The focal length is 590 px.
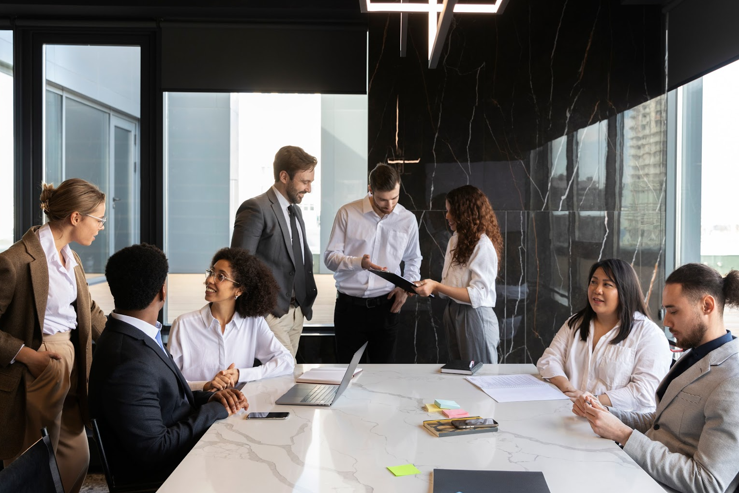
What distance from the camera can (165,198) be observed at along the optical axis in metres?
4.64

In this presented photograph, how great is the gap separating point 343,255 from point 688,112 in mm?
2733

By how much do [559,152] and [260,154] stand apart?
2306 millimetres

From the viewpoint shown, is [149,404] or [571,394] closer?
[149,404]

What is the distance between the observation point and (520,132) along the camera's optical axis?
4433mm

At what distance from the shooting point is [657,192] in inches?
174

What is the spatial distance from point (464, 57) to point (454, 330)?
215 cm

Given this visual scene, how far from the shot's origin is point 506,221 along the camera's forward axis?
14.5 feet

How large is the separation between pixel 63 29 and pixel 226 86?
4.27 feet

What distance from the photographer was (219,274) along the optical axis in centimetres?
263

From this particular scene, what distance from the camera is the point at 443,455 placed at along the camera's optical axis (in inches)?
65.7

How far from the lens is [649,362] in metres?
2.37

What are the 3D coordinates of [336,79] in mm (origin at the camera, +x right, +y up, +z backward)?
(-256, 1282, -4549)

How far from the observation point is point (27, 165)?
4.55m

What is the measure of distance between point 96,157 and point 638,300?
3.98m

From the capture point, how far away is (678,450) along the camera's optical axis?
1.84 metres

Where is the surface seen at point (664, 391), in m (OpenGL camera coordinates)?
(1.05, -0.52, -2.10)

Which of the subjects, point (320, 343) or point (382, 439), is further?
point (320, 343)

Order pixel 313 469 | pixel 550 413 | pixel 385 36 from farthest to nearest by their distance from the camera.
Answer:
pixel 385 36 > pixel 550 413 > pixel 313 469

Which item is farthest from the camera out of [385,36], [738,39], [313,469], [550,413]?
[385,36]

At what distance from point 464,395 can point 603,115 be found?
119 inches

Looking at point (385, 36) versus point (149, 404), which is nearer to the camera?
point (149, 404)

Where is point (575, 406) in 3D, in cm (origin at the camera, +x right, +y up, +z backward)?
(69, -54, -199)
